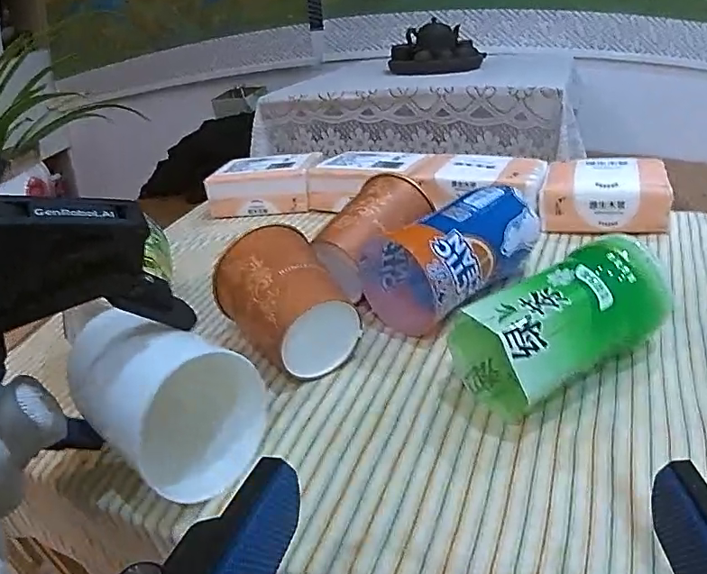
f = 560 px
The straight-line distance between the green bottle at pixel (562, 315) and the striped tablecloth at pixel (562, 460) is 7.0cm.
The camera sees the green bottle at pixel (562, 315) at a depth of 25.3cm.
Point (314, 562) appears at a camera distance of 21.5cm.
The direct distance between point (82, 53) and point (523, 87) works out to 214.2cm.
